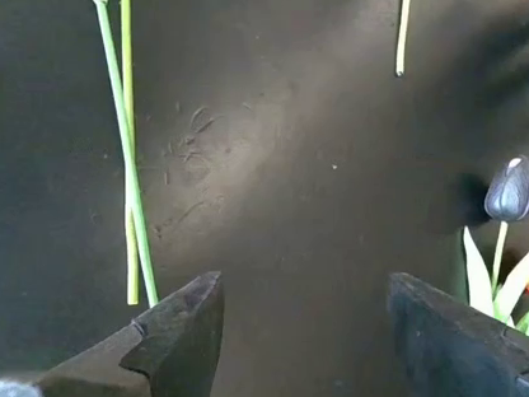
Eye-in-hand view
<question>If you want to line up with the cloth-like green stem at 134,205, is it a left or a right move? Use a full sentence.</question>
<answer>Horizontally, the cloth-like green stem at 134,205 is offset from the gripper to the left.</answer>
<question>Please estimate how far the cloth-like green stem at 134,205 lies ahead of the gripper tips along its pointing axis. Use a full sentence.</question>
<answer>To be level with the cloth-like green stem at 134,205, the gripper must still advance 10.3 centimetres.</answer>
